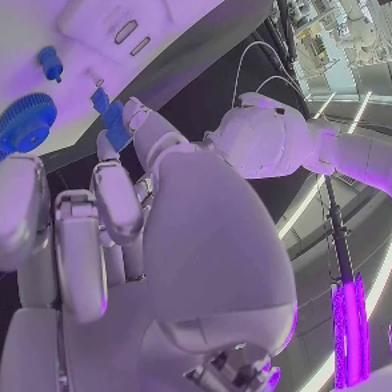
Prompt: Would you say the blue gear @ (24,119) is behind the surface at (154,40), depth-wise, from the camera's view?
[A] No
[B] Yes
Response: [A] No

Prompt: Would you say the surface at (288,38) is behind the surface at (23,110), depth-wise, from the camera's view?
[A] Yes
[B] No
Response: [A] Yes

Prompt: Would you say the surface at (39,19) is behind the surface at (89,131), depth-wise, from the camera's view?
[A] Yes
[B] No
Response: [B] No

